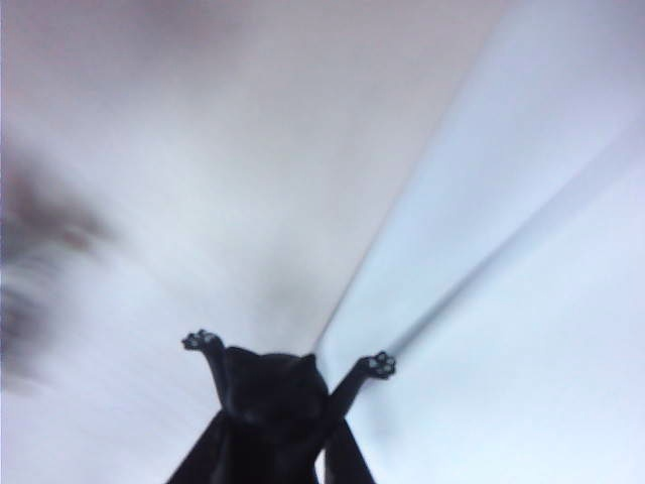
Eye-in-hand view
Relative to the camera, is pixel [607, 126] farther off than pixel [68, 448]?
Answer: Nope
Depth to pixel [474, 306], please. Report lengths in centimetres. Tell me briefly.
Answer: Close to 12.5cm.
What depth does the camera see pixel [238, 292] at in centimetres? Tell me briefly.
Answer: I'd say 12.9cm.
Is distance camera to pixel [123, 451] smaller than 8cm?
Answer: Nope
